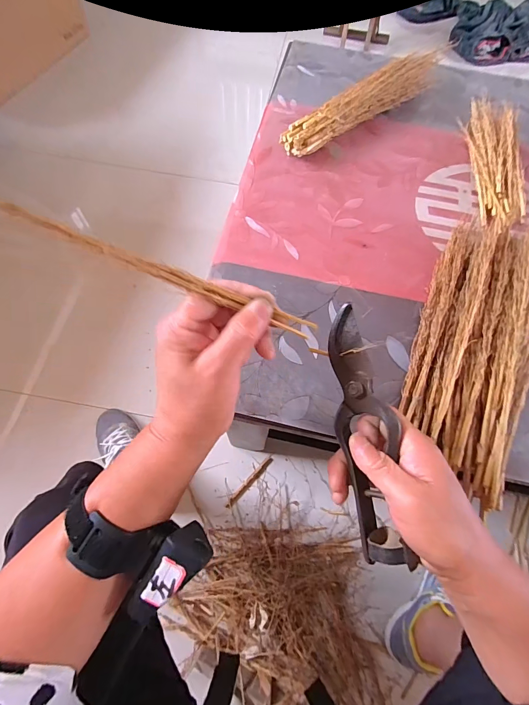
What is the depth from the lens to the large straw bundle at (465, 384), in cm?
36.1
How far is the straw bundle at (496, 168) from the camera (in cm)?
48.3
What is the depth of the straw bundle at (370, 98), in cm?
51.1
